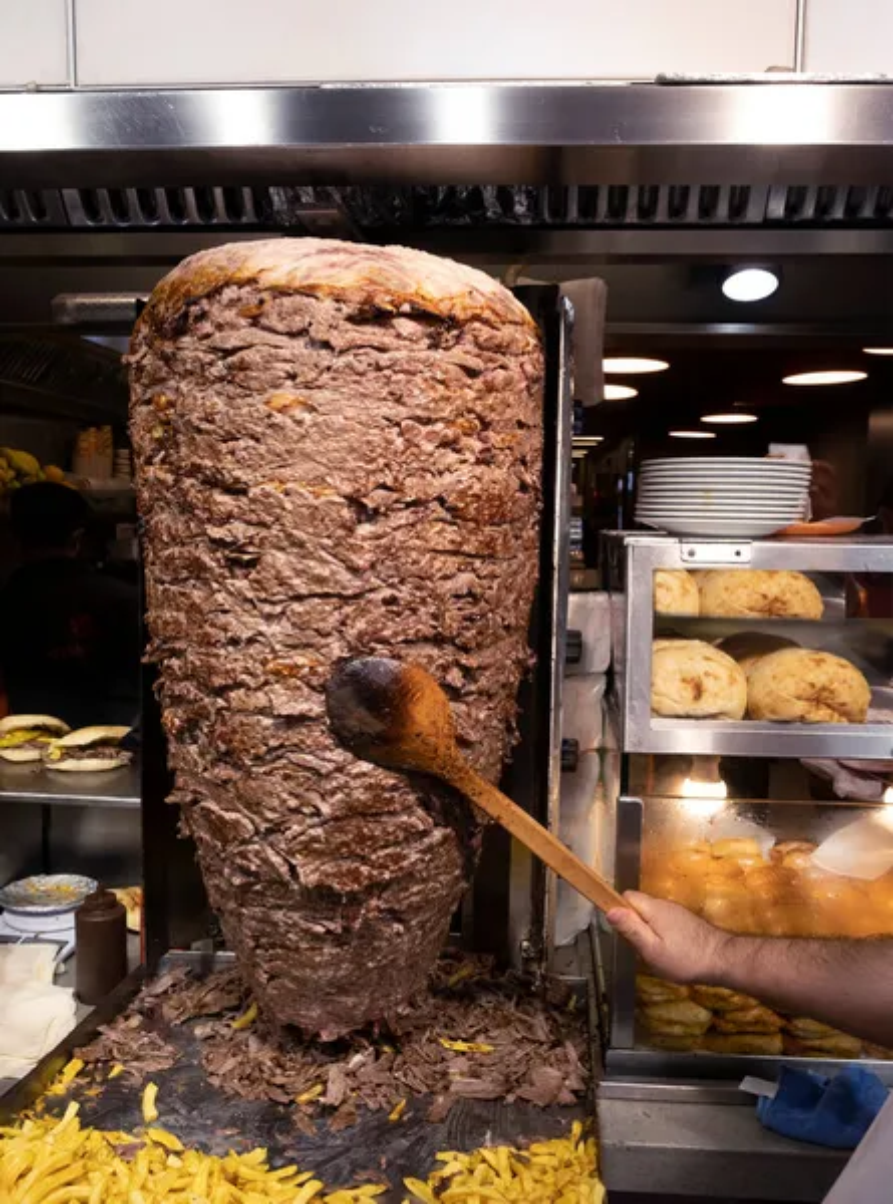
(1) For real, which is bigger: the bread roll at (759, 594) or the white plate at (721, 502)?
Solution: white plate
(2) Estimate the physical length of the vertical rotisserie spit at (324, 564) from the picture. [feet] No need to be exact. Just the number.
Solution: 3
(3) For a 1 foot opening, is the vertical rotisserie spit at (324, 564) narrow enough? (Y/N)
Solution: N
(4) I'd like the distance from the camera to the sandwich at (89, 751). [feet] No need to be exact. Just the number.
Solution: 8
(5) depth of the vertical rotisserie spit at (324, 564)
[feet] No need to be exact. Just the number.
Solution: 5
